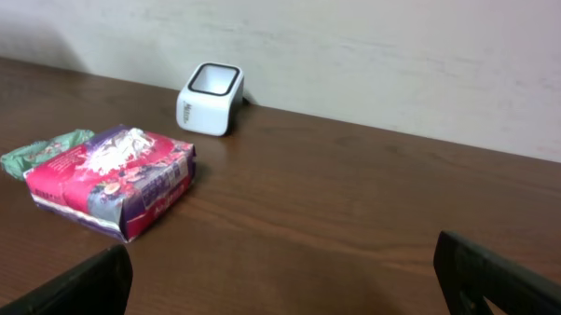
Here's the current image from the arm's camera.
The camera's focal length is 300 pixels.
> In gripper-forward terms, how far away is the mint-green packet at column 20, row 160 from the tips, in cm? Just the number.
23.2
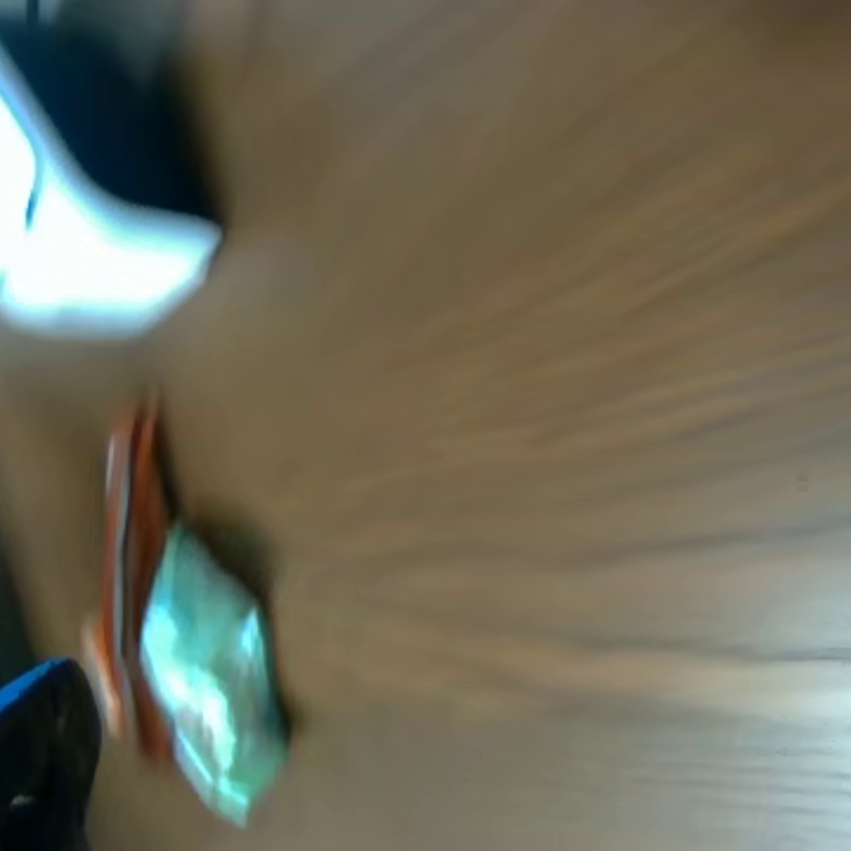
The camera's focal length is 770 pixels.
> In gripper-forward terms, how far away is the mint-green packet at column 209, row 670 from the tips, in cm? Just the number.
17.7
